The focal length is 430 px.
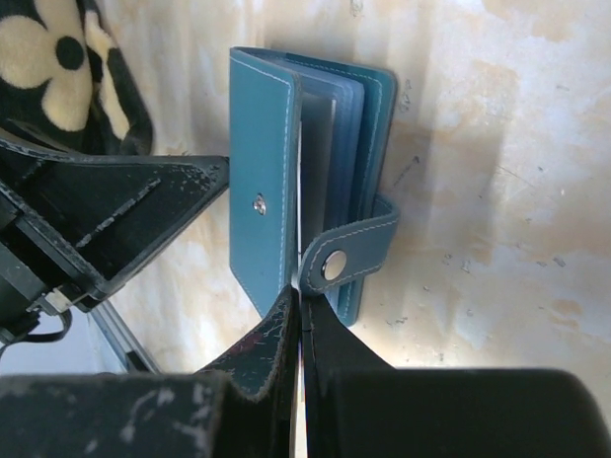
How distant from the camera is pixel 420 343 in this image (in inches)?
6.19

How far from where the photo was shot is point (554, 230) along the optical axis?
112mm

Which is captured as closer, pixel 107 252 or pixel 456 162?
pixel 456 162

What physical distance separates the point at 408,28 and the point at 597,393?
119 mm

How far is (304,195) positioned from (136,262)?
0.092m

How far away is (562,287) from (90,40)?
36.6cm

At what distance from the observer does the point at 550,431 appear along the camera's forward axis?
3.1 cm

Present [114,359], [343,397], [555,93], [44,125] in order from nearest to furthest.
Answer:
[343,397], [555,93], [44,125], [114,359]

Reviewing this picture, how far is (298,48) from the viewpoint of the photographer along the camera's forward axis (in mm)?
173

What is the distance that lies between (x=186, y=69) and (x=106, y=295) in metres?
0.137

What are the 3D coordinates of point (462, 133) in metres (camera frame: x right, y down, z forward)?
(0.047, -0.028, 0.127)

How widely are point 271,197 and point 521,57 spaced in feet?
0.299

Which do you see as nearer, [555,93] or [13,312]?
[555,93]

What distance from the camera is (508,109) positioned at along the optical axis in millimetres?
114

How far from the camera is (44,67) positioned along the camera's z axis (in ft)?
1.045

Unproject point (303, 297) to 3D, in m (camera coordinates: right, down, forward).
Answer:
(0.000, 0.020, 0.127)

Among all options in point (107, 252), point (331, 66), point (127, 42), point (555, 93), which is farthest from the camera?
point (127, 42)

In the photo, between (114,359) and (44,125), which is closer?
(44,125)

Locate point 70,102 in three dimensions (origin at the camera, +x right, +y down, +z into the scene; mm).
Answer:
(-185, -100, 339)

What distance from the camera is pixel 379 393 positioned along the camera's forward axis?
33 mm

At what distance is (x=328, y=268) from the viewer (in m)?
0.131

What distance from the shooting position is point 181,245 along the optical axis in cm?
32.0
